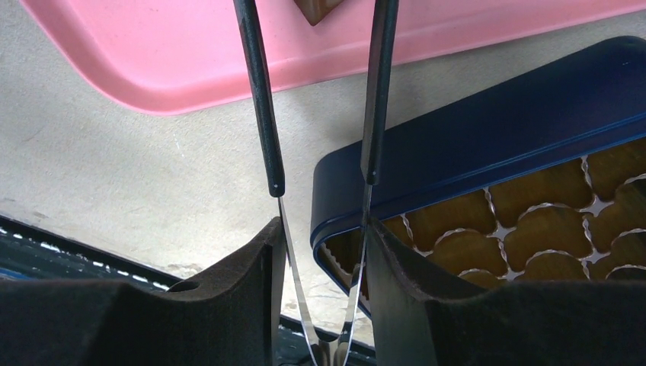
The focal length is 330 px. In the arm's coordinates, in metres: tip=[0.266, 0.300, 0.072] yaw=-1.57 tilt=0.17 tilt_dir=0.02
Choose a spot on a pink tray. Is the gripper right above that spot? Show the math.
Pink tray: at (153, 49)
Going straight down, the gripper lands at: (326, 145)
Error right in the image ≈ -0.080 m
Error up in the image ≈ 0.057 m
Image right, in the arm's axes = (cos(yaw), sin(yaw)) = (cos(-1.57), sin(-1.57)) = (0.001, -1.000)
Image up, in the arm's axes = (-sin(yaw), cos(yaw)) = (1.000, 0.001)
Move = error right × image right + error up × image up = -0.080 × (0.001, -1.000) + 0.057 × (1.000, 0.001) = (0.057, 0.080) m
New position = tip + move = (0.266, 0.300) + (0.057, 0.080) = (0.323, 0.380) m
Distance to move = √(0.057² + 0.080²) = 0.098 m
Lined up (within 0.02 m)? 0.098 ≥ 0.02, so no
